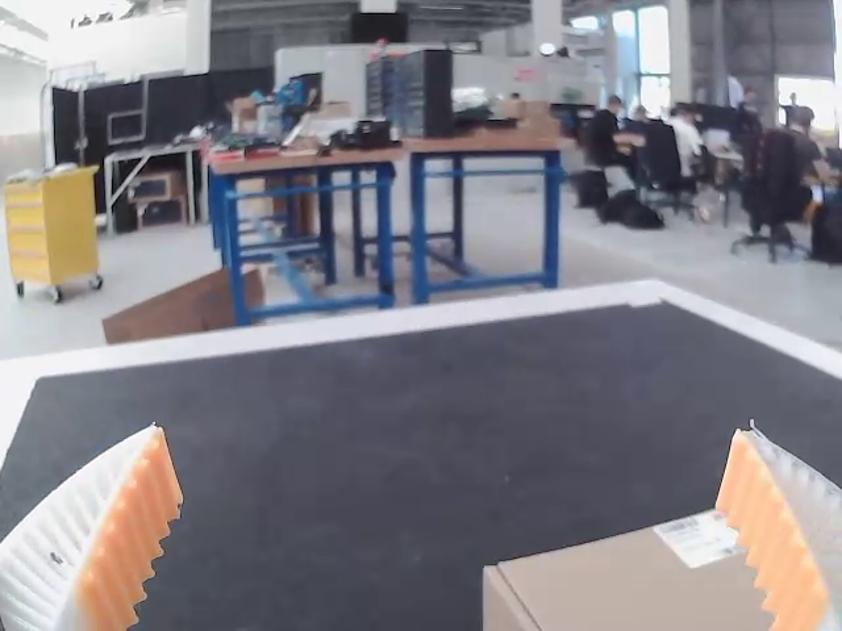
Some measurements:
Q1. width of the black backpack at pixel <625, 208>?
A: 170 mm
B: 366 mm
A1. B

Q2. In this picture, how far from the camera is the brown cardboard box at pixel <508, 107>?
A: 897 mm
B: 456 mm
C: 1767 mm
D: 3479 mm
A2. D

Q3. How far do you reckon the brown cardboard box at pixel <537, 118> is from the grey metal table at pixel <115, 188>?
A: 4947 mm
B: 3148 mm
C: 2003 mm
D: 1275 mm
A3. A

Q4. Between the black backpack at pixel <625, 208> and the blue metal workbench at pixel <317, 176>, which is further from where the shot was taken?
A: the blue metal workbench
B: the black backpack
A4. B

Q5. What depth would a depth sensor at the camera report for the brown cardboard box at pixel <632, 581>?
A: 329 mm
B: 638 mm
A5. A

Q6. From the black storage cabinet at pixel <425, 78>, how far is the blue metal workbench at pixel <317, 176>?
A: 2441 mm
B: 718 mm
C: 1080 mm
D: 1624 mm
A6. C

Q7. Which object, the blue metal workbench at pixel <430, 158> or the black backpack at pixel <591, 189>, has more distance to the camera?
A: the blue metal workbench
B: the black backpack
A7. B

